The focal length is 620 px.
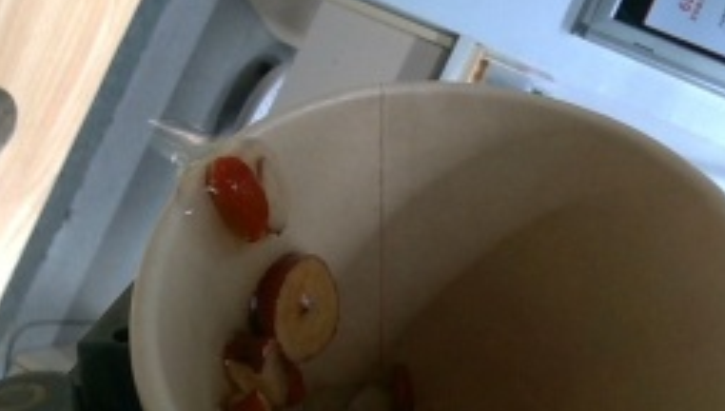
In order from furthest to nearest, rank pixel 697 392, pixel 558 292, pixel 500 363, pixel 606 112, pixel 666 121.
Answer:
pixel 606 112, pixel 666 121, pixel 500 363, pixel 558 292, pixel 697 392

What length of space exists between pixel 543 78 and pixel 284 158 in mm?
1443

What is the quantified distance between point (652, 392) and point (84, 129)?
58.41 inches

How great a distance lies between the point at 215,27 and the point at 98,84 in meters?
1.344

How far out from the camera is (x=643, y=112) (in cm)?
137.5

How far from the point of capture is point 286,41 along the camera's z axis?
202.5 cm

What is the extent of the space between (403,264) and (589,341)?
0.039 m

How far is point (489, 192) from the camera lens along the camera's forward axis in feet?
0.376

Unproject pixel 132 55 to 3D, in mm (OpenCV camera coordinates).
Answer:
(-529, -345, 1456)

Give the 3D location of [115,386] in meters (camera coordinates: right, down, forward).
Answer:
(-0.029, 0.022, 0.074)

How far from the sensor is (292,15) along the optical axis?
1.769 metres

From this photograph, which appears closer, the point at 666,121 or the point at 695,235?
the point at 695,235

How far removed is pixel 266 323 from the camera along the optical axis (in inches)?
3.87

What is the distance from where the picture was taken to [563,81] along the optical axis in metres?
1.410

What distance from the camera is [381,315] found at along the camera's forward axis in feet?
0.446

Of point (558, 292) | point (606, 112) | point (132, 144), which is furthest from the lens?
point (132, 144)

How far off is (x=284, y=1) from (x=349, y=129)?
5.520ft

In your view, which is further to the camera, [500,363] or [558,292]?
[500,363]

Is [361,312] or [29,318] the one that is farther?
[29,318]

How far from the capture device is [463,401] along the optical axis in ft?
0.487

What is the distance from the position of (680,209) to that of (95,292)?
1845mm

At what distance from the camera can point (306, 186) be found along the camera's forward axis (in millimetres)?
103

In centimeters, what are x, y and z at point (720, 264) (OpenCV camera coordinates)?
(4.8, 0.8, 8.1)
